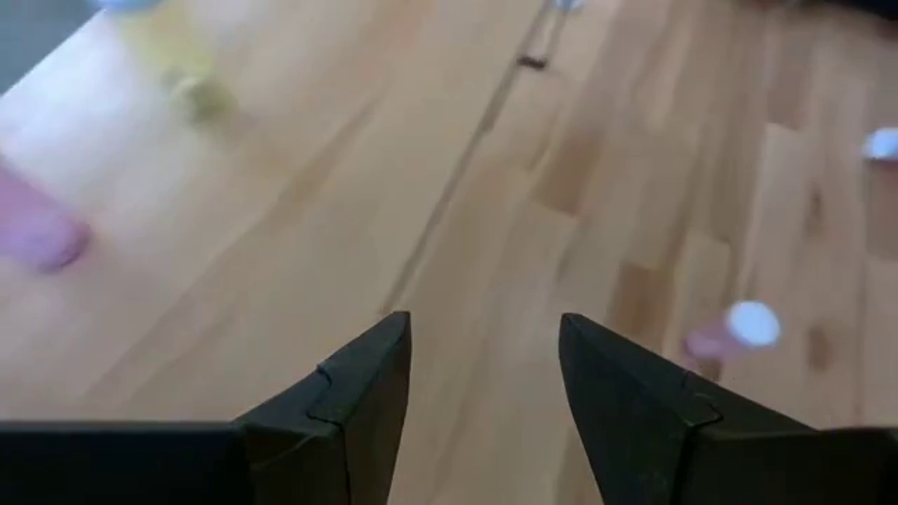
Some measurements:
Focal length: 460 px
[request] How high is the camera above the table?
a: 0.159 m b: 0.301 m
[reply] a: 0.159 m
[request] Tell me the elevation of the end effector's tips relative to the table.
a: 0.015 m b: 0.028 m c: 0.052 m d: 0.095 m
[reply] c: 0.052 m
